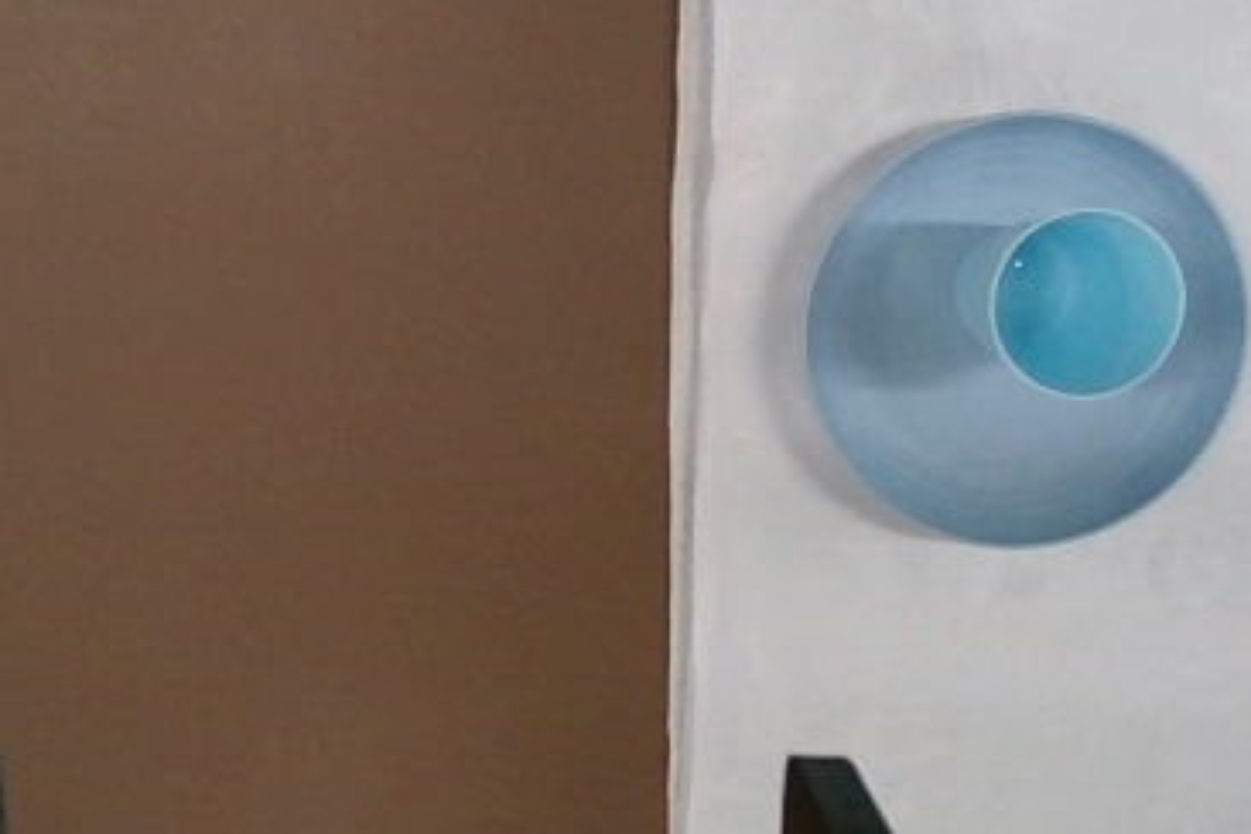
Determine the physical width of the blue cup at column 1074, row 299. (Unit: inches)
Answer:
3.5 in
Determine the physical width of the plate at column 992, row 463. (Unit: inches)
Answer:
7.8 in
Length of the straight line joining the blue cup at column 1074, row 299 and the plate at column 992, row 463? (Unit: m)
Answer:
0.085 m
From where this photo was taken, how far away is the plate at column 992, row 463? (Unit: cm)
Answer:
61.6 cm
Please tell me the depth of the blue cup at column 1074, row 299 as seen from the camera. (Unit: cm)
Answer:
58.6 cm
